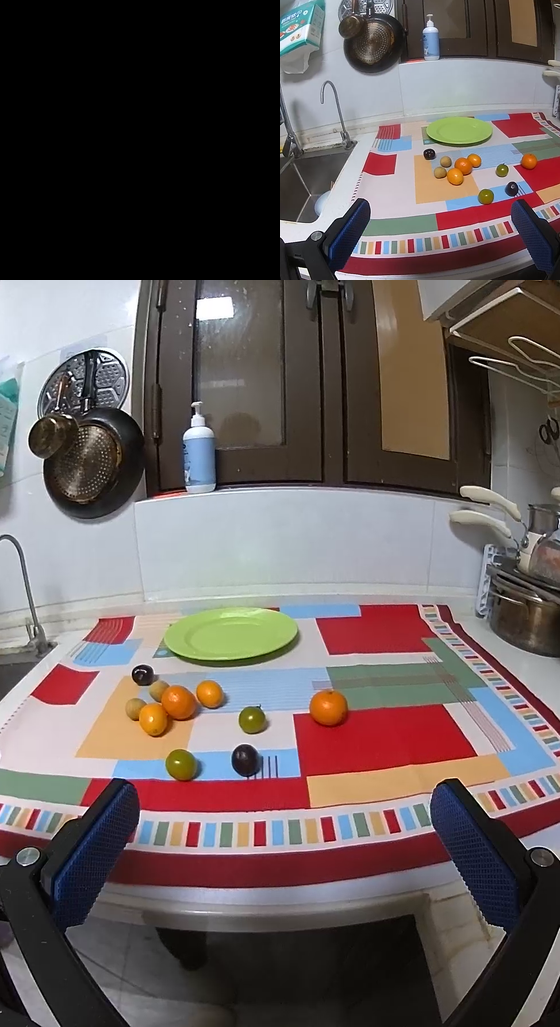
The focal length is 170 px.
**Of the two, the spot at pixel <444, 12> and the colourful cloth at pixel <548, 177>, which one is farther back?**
The spot at pixel <444, 12> is more distant.

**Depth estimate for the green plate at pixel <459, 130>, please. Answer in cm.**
Maybe 58.3 centimeters.

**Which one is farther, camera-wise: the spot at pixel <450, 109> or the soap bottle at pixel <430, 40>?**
Looks like the spot at pixel <450, 109>.

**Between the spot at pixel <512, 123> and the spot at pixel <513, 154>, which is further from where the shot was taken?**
I'd go with the spot at pixel <512, 123>.

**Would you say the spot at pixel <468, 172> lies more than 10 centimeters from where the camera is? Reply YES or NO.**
YES

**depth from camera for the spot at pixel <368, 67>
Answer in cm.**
55.6 centimeters from the camera.

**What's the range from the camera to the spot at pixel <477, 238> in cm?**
I'd estimate 22.0 centimeters.

